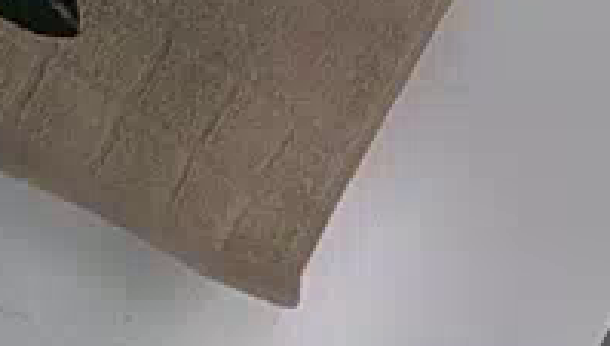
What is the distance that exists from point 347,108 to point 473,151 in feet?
0.262

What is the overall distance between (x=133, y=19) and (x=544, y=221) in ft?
0.752

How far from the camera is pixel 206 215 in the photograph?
0.245 meters

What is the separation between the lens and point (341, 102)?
25.8 centimetres

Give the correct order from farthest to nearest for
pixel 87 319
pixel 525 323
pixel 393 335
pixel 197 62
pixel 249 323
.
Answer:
pixel 525 323
pixel 393 335
pixel 249 323
pixel 87 319
pixel 197 62

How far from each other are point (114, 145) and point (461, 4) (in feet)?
0.508

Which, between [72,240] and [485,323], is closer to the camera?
[72,240]

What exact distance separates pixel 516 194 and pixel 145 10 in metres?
0.200

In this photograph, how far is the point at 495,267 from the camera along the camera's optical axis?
0.335 metres

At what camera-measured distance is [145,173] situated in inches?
9.12

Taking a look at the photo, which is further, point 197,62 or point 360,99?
point 360,99

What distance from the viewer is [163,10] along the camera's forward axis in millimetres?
221

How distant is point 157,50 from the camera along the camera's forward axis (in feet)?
0.733

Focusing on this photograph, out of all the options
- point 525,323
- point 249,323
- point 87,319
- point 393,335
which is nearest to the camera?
point 87,319

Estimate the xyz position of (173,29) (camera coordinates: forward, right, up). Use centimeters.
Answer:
(22.4, -4.3, 4.7)

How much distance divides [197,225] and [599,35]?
0.710 feet

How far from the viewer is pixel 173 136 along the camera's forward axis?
9.16 inches

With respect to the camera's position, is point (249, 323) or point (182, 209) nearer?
point (182, 209)

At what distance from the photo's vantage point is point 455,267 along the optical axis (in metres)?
0.323

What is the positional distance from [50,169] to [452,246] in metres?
0.186

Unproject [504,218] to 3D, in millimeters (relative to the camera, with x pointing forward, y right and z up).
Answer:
(328, 100, -23)

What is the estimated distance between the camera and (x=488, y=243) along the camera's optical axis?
0.328 m

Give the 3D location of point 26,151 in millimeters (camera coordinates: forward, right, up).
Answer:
(214, -87, 7)
